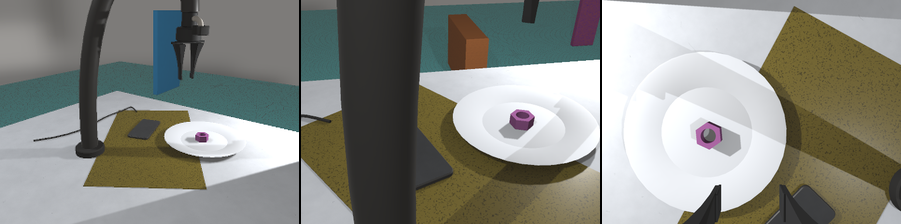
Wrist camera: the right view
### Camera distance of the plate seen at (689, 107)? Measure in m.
0.34

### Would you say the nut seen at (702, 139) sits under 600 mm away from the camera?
Yes

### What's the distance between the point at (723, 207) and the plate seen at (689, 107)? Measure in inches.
7

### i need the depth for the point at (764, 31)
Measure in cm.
35

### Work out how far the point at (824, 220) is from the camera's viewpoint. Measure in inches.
14

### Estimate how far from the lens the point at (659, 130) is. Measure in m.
0.34

